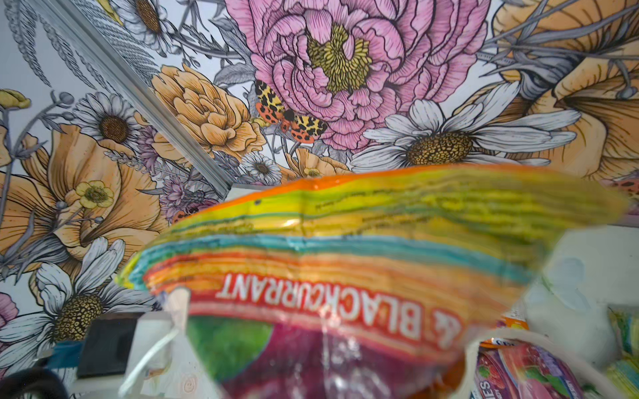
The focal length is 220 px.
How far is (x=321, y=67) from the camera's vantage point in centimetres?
35.4

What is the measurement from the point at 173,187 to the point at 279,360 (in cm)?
69.2

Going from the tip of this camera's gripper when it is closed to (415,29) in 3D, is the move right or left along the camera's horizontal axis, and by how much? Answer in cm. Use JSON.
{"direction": "right", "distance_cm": 12.9}

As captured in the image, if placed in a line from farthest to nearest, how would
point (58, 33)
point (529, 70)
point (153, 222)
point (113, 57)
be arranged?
1. point (153, 222)
2. point (113, 57)
3. point (58, 33)
4. point (529, 70)

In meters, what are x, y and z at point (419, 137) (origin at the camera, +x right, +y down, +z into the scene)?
(0.189, -0.123, 0.396)

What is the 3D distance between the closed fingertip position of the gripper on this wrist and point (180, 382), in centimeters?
55.0

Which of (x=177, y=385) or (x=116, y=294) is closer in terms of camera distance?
(x=177, y=385)

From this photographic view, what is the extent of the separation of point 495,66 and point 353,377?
374 millimetres

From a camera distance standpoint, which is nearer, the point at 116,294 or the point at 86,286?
the point at 86,286

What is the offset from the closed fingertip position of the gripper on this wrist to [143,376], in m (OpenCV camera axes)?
(-0.108, 0.049, 0.049)

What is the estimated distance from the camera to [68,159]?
1.456 ft

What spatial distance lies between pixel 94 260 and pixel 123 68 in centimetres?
39.9

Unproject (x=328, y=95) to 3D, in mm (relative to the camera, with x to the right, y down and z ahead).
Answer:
(27, -188, 390)

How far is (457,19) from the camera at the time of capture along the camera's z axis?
0.847 ft

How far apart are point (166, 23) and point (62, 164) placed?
1.067 ft

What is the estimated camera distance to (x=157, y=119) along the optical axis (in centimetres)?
56.9

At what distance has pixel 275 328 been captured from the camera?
9.5cm

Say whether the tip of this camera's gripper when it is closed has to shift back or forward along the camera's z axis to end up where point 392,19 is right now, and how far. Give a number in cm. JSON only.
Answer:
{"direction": "forward", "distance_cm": 18.3}

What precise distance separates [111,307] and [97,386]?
55.3 cm

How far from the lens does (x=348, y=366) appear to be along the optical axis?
2.71 inches

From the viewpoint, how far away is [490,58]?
0.905 feet

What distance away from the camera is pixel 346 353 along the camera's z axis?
74mm

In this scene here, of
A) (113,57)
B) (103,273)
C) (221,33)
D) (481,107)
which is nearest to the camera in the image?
(481,107)

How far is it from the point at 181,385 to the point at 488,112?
2.386 feet

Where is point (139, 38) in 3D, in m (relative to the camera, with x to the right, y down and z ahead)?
(-0.326, -0.307, 0.423)

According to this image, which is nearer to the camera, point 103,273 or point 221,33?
point 221,33

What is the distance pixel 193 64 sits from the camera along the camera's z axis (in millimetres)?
430
